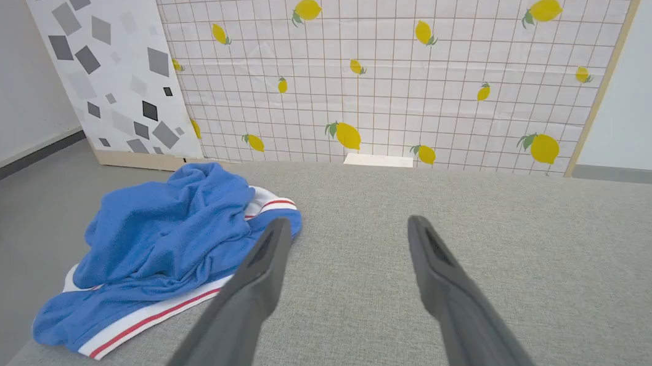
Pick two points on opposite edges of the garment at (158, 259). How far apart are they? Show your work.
True size ≈ 12.6 cm
Opposite edges: (120, 190), (185, 308)
Size in the image = √((185 - 120)² + (308 - 190)²) = 135 px
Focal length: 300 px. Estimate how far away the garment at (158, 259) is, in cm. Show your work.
Distance from the camera = focal length · true size / size in the image = 300 · 12.6 / 135 = 28.0 cm
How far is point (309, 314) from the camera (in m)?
0.253
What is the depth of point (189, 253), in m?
0.269
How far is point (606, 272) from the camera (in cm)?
27.0
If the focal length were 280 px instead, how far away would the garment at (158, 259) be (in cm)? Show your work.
Distance from the camera = focal length · true size / size in the image = 280 · 12.6 / 135 = 26.1 cm
